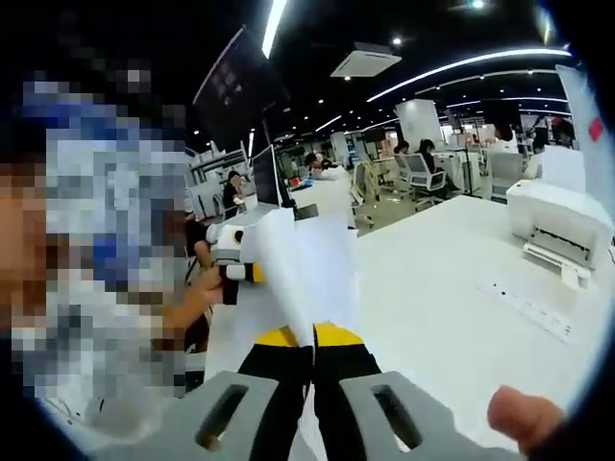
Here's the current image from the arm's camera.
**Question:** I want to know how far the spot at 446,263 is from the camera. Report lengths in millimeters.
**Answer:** 470

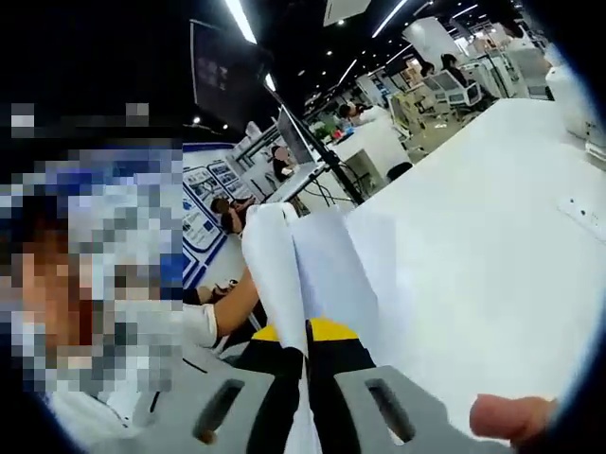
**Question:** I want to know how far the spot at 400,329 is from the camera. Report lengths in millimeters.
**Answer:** 288

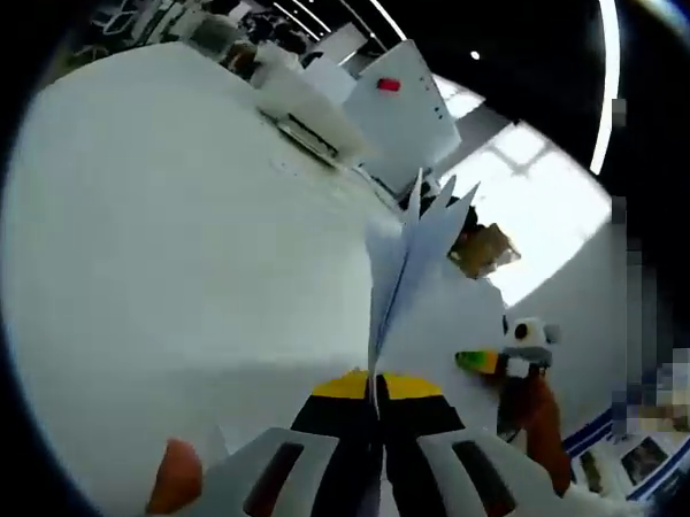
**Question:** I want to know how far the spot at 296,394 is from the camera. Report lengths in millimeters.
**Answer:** 170

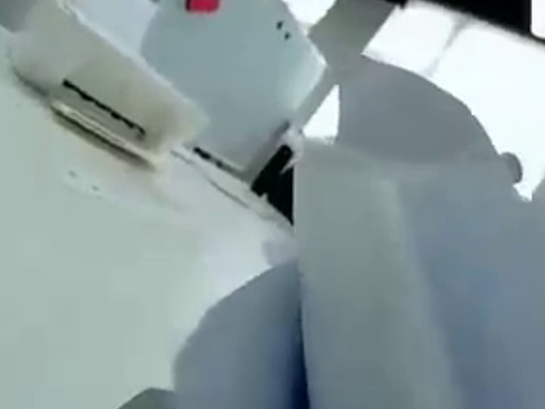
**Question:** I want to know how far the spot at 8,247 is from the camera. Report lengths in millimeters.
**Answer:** 254

